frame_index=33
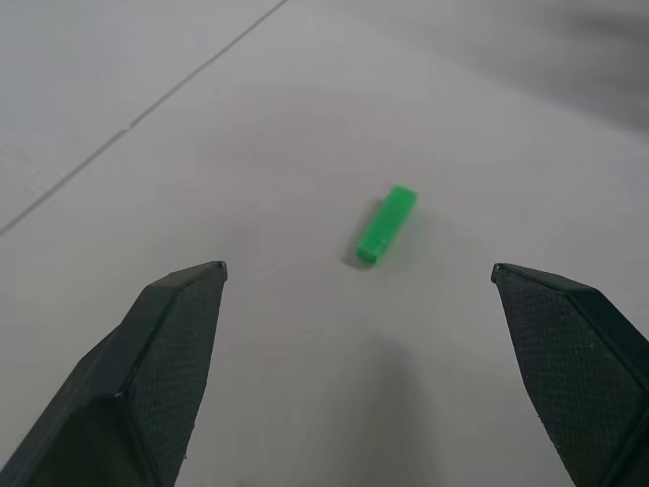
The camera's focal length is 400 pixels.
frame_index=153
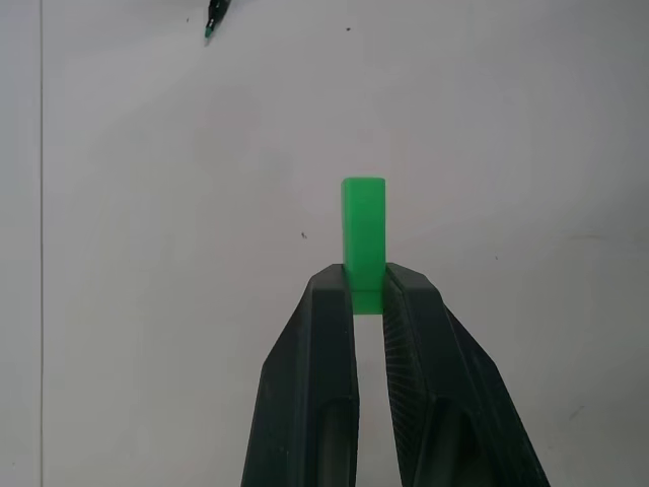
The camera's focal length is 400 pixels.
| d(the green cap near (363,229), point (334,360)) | 0.038 metres |
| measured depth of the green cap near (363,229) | 0.094 metres |
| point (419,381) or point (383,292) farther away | Point (383,292) |
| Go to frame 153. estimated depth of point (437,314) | 0.072 metres |
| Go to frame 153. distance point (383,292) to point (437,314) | 0.021 metres |
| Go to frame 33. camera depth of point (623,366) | 0.059 metres |
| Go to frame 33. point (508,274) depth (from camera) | 0.096 metres |
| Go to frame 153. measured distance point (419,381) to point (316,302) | 0.023 metres |
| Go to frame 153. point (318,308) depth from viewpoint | 0.073 metres |
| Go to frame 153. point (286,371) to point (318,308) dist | 0.013 metres |
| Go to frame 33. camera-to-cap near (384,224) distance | 0.153 metres |
